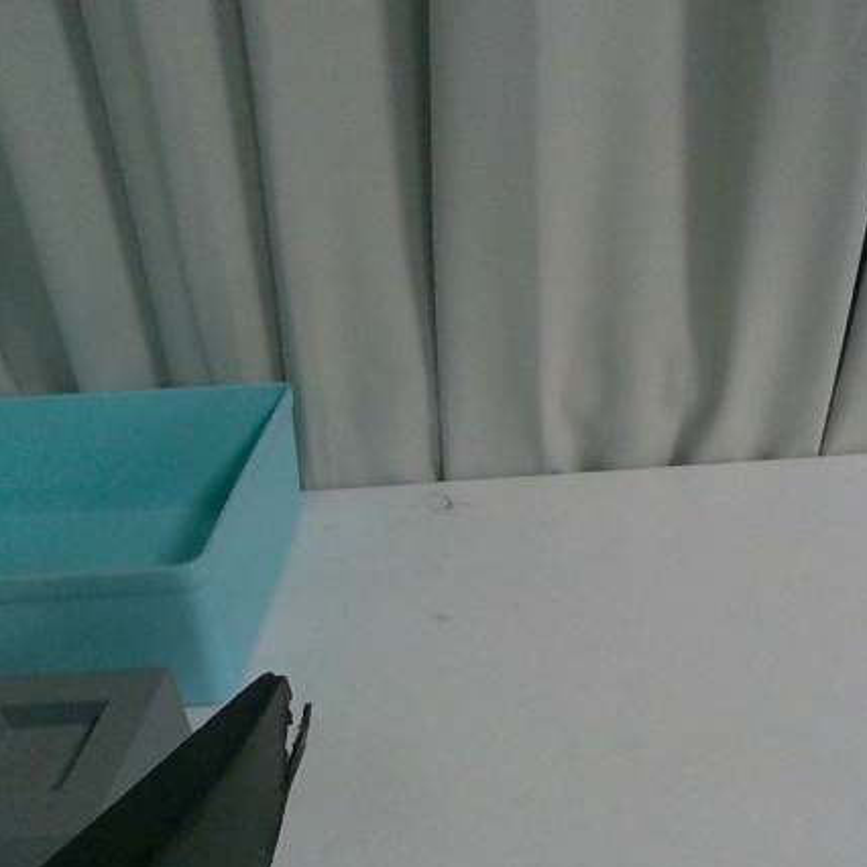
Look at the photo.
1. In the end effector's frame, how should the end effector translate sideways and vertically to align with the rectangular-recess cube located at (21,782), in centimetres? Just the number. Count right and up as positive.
-21.2, -19.6
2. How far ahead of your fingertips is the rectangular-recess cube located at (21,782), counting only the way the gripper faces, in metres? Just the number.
0.149
